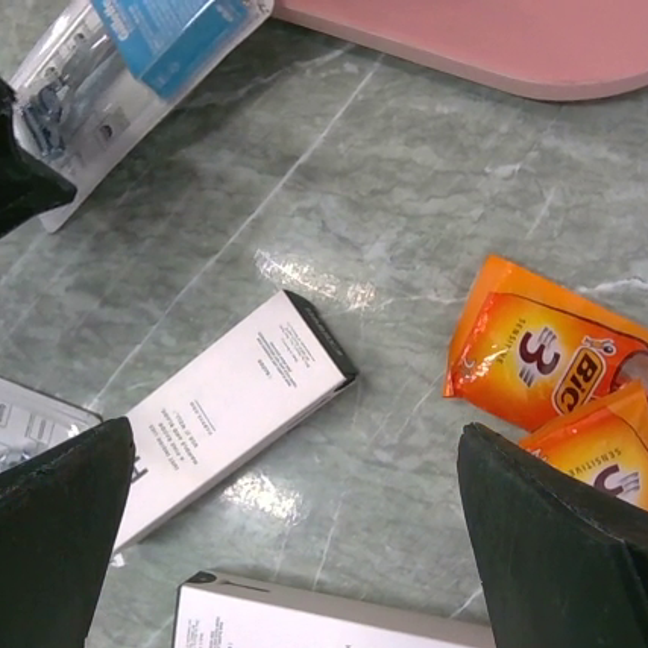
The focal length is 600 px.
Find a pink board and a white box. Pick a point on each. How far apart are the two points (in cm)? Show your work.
Pink board: pixel (537, 49), depth ≈ 27.9 cm
White box: pixel (278, 364), depth ≈ 29.6 cm
Difference in the image plane ≈ 19.4 cm
Depth difference = 29.6 - 27.9 = 1.7 cm
Distance = √(difference in the image plane² + depth difference²) = √(19.4² + 1.7²) = 19.5 cm
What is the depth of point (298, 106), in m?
0.340
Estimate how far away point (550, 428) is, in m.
0.262
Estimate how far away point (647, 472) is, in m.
0.248
